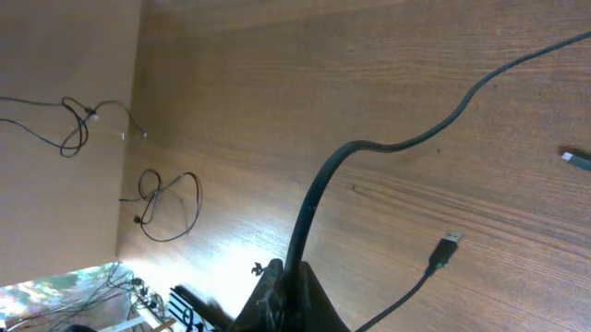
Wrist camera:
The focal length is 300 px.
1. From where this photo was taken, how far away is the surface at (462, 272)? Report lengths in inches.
13.6 inches
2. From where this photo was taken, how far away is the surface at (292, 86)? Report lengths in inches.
20.1 inches
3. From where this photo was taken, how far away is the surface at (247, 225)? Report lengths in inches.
22.4 inches
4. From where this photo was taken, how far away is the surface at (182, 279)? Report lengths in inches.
27.6 inches
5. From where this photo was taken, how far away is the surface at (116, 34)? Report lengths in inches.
32.9 inches
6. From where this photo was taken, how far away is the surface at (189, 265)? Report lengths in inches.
26.9 inches
